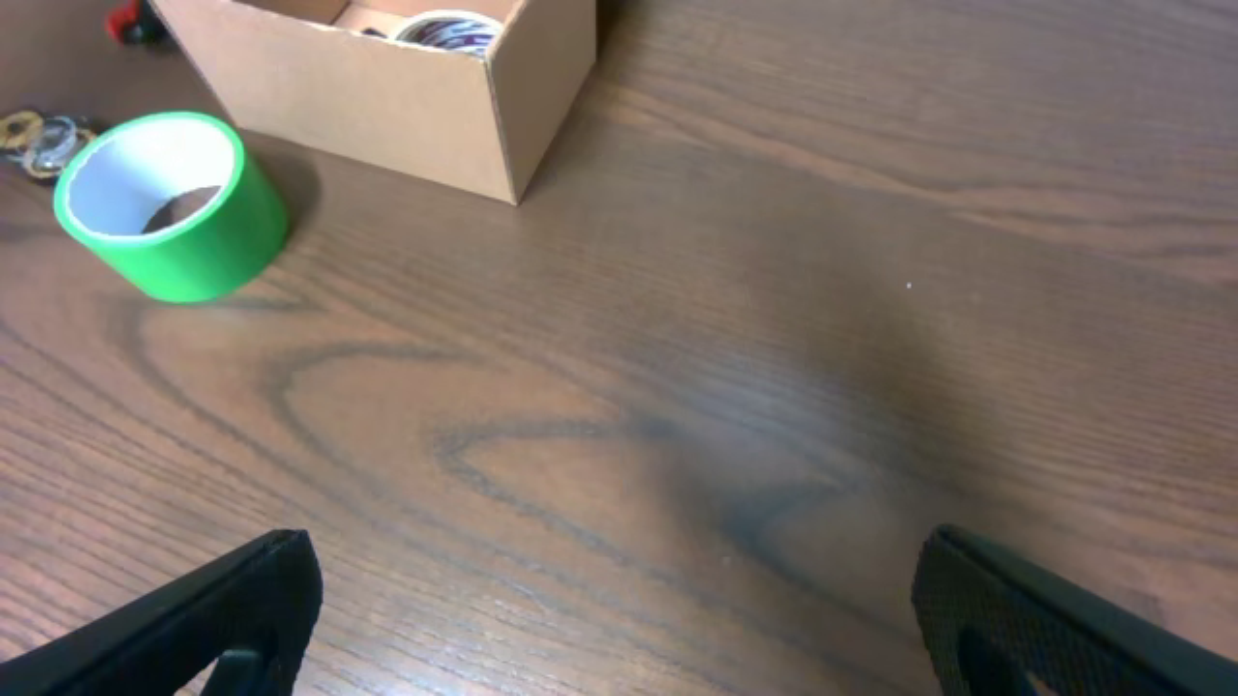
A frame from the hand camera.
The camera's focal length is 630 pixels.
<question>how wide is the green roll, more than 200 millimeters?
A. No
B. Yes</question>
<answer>A.</answer>
